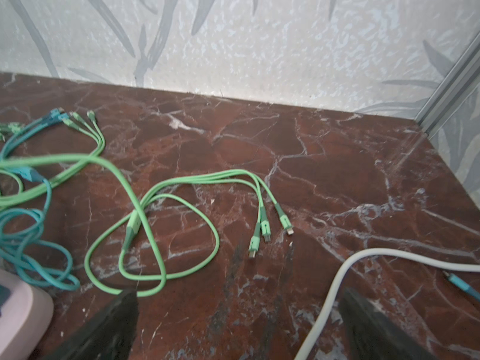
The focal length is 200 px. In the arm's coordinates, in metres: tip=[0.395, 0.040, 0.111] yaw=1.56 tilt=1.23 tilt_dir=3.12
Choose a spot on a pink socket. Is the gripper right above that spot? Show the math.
Pink socket: pixel (2, 311)
Going straight down, the gripper lands at: (230, 336)
Error right in the picture ≈ -0.164 m
Error up in the picture ≈ 0.010 m
Picture right, in the arm's axes = (cos(yaw), sin(yaw)) = (cos(1.56), sin(1.56)) = (0.011, 1.000)
Picture up, in the arm's axes = (-sin(yaw), cos(yaw)) = (-1.000, 0.011)
Move = error right × picture right + error up × picture up = -0.164 × (0.011, 1.000) + 0.010 × (-1.000, 0.011) = (-0.012, -0.164) m
Goal = tip + move = (0.395, 0.040) + (-0.012, -0.164) = (0.383, -0.124) m
Length of the move = √((-0.012)² + (-0.164)²) = 0.164 m
Lined up (within 0.02 m)? 0.164 ≥ 0.02, so no
